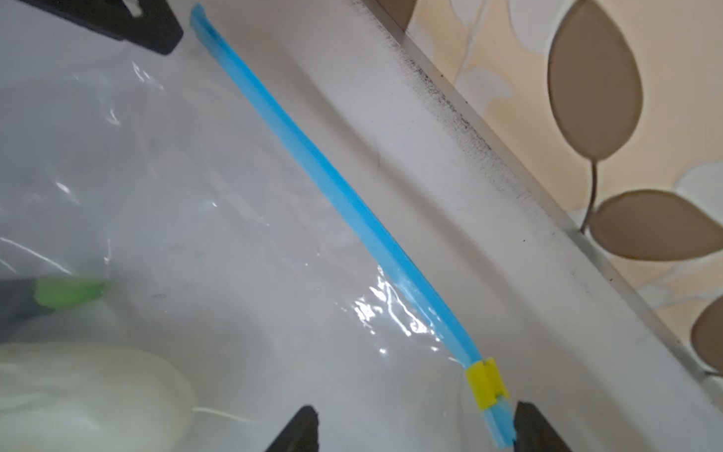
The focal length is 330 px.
Between the spot at (202, 345) and the spot at (490, 245), which is at greater depth? Use a full sentence.
Between the spot at (202, 345) and the spot at (490, 245), the object deeper in the scene is the spot at (490, 245).

So how far away from us is the wall seen at (599, 99) in this picture? Use a full sentence.
The range from the camera to the wall seen at (599, 99) is 23.6cm.

Estimate the camera's range to the spot at (197, 308). Use a full sentence.
From where the picture was taken, the spot at (197, 308) is about 21.1cm away.

Is the distance from the camera to the spot at (161, 239) smaller than the distance from the camera to the spot at (482, 370)?
No

